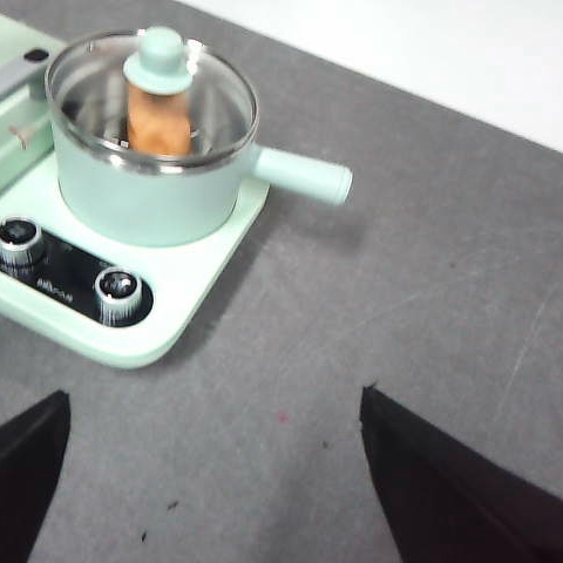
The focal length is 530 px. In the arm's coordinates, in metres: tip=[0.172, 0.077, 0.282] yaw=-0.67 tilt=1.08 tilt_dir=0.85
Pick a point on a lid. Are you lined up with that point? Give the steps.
Lid: at (85, 79)
Where the gripper would land if lowered vertically: below the image
Gap right in the image ≈ -0.094 m
Gap up in the image ≈ 0.338 m
Image right, in the arm's axes = (cos(yaw), sin(yaw)) = (cos(-0.67), sin(-0.67)) = (0.784, -0.621)
Image up, in the arm's axes = (-sin(yaw), cos(yaw)) = (0.621, 0.784)
Move = gap right × image right + gap up × image up = -0.094 × (0.784, -0.621) + 0.338 × (0.621, 0.784) = (0.136, 0.323) m
Goal = tip + move = (0.172, 0.077) + (0.136, 0.323) = (0.308, 0.400) m
Length of the move = √(0.136² + 0.323²) = 0.350 m
Lined up (within 0.02 m)? 0.350 ≥ 0.02, so no
